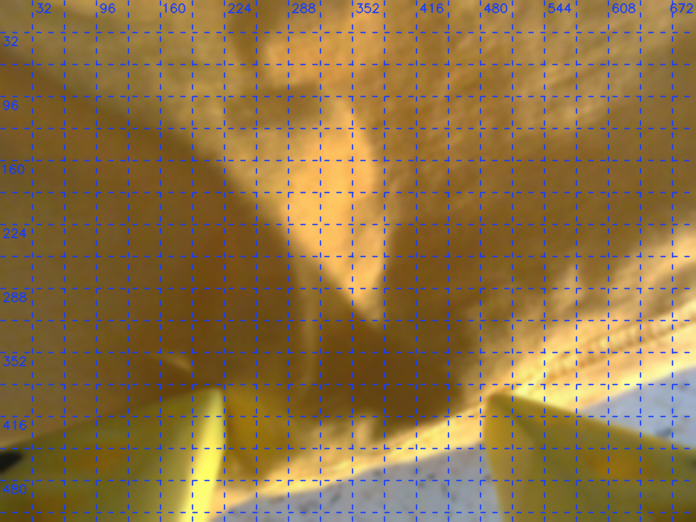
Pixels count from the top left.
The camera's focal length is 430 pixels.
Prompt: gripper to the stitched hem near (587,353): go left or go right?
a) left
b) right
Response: b) right

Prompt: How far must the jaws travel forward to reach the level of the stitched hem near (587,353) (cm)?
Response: 1.0 cm.

